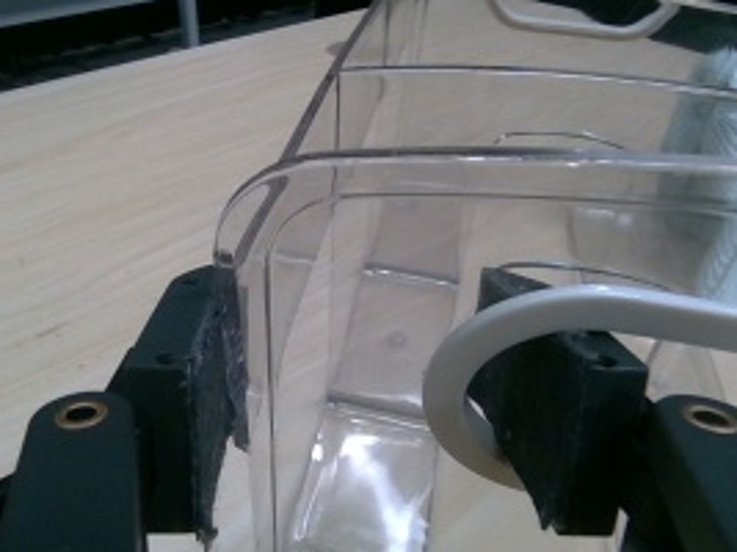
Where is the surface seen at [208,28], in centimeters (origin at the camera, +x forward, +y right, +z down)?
(231.6, -64.0, -98.4)

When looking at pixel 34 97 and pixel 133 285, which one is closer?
pixel 133 285

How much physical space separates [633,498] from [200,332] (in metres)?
0.06

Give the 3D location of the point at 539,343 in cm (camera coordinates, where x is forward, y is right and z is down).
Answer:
(8.3, 2.2, 0.9)

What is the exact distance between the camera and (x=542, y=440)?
8.1 centimetres

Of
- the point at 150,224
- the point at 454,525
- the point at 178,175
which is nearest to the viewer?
the point at 454,525

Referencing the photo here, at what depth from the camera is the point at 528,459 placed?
84 mm

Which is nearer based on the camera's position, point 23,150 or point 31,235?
point 31,235

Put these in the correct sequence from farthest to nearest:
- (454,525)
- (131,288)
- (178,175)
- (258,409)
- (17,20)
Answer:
1. (17,20)
2. (178,175)
3. (131,288)
4. (454,525)
5. (258,409)

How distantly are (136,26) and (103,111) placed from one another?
6.729ft

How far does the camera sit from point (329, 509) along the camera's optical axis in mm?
190

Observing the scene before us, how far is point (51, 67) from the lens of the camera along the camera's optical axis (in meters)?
1.97

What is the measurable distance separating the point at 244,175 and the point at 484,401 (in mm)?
277

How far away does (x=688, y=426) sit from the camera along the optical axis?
0.218 feet

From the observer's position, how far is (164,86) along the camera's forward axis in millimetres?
430

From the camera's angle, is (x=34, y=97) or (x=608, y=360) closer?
(x=608, y=360)

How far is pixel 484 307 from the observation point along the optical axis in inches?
3.41

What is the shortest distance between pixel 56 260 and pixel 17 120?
0.17 metres

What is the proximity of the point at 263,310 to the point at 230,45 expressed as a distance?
0.47 meters

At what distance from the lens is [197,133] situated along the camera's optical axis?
14.92 inches

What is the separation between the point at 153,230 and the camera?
0.30 meters

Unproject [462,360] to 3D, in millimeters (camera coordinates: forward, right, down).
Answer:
(87, 13, 12)
